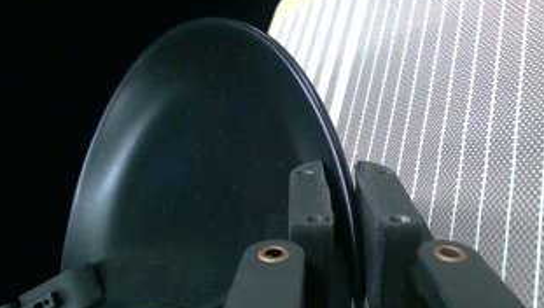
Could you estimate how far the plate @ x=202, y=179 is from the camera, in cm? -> Approximately 18.1 centimetres
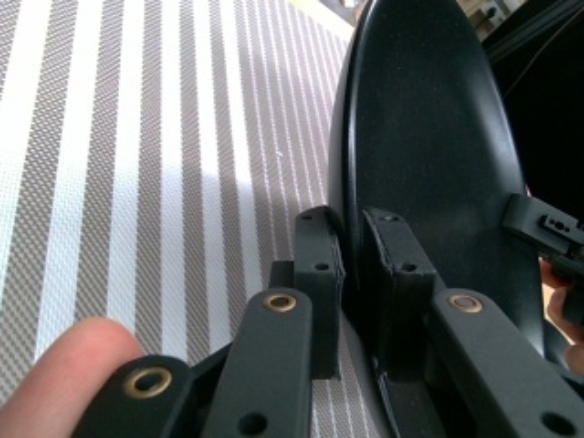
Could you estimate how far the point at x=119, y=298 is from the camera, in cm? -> Approximately 16.6 centimetres
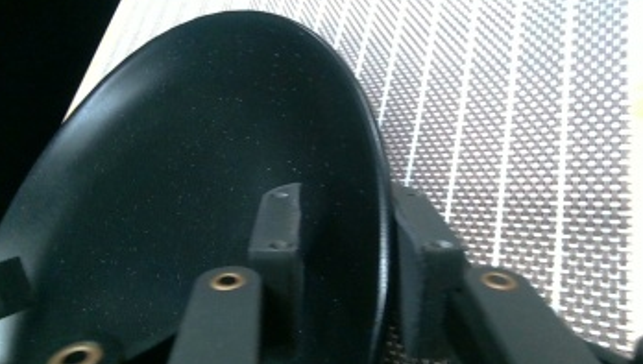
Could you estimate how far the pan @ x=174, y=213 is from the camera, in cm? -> Approximately 16.0 centimetres
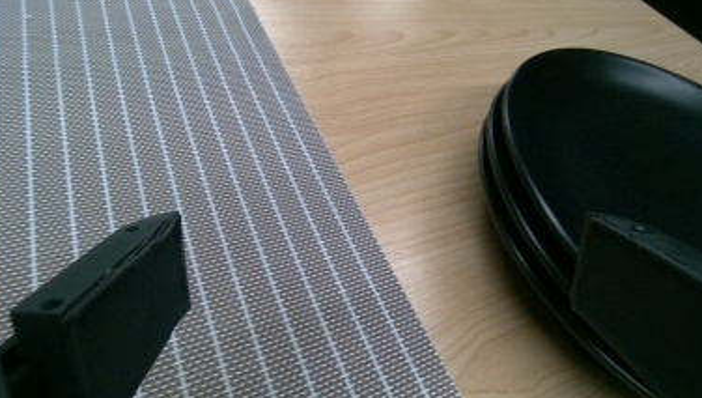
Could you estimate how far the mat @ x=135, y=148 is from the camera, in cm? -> Approximately 17.8 centimetres
